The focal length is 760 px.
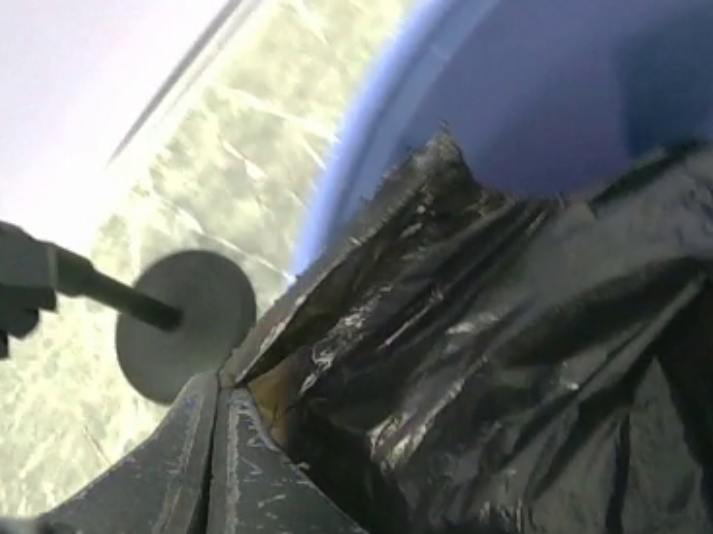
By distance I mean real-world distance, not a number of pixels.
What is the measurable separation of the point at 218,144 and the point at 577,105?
381mm

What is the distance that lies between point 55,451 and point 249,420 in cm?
47.7

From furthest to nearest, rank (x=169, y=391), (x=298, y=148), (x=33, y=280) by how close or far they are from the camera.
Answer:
(x=298, y=148) > (x=169, y=391) > (x=33, y=280)

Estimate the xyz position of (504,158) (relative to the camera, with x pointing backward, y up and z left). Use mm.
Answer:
(-215, 29, -39)

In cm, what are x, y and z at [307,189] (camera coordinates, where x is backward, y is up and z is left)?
(-51.9, 5.2, 3.4)

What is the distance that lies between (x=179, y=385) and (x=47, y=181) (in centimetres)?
22.4

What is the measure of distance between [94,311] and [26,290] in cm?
24.0

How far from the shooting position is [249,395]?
129 mm

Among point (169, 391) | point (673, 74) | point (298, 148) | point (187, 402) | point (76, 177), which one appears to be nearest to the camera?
point (187, 402)

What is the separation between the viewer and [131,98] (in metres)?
0.608

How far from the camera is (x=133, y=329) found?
519 millimetres

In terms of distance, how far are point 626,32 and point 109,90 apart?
466mm

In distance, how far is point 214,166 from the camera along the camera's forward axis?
56.1cm

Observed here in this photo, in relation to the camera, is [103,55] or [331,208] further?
[103,55]

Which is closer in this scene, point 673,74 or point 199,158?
point 673,74

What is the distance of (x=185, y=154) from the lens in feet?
1.894

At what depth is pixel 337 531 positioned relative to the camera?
7.8 centimetres

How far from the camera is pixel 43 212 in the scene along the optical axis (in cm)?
60.5

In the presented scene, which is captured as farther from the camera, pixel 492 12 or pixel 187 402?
pixel 492 12

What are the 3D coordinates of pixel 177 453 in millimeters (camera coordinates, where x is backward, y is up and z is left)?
(-98, -25, 24)

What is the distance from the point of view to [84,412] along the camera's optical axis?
20.91 inches

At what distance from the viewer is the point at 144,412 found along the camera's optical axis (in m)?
0.510

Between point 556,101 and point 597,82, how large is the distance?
0.016m
